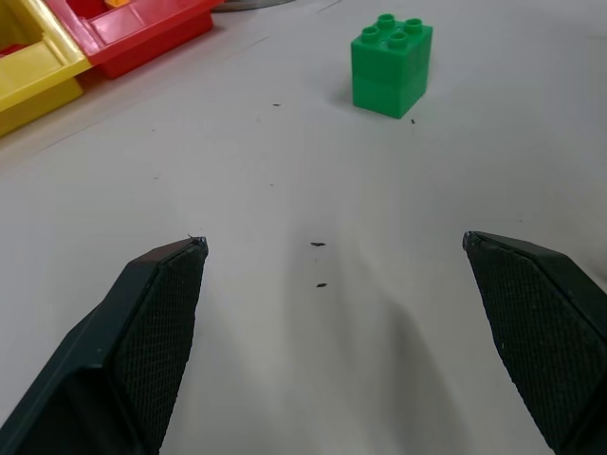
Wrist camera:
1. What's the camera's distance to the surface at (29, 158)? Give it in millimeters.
236mm
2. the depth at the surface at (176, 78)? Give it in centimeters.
27.6cm
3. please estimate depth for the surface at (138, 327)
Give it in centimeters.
6.3cm
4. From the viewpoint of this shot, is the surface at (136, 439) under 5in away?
yes
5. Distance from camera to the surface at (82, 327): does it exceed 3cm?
yes
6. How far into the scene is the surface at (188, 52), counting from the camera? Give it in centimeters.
29.9cm
